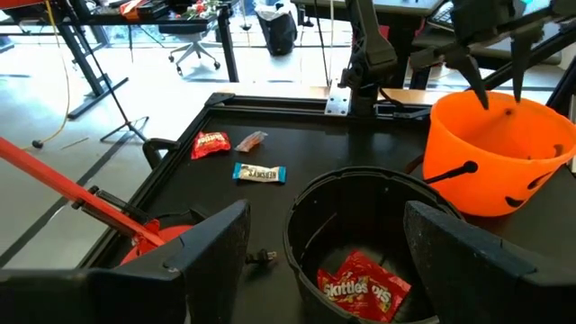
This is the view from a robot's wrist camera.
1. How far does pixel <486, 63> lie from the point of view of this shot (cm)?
76.8 centimeters.
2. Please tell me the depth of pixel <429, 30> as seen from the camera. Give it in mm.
850 millimeters.
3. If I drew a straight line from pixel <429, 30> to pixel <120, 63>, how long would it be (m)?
3.311 meters.
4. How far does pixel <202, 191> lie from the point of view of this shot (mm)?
515 millimeters.
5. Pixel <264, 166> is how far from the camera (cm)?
55.5 centimeters.
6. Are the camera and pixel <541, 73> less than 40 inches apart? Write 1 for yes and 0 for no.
0
